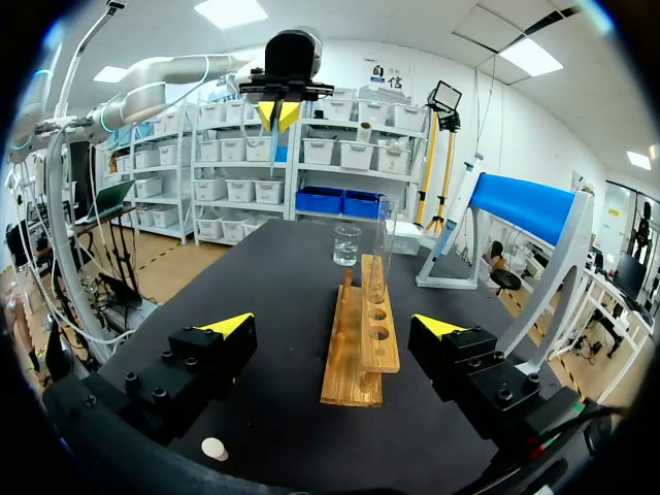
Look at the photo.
Camera-to-wooden rack at pixel (x=362, y=340) range? -> about 0.19m
Camera-to-point (x=203, y=267) range? -> about 1.81m
Camera-to-point (x=289, y=173) range? -> about 1.89m
Camera-to-point (x=386, y=256) range? -> about 0.23m
Camera-to-point (x=218, y=190) range? -> about 2.05m
Camera-to-point (x=288, y=154) range? -> about 1.82m
I'd like the distance from the camera to point (x=192, y=256). -> about 1.97m
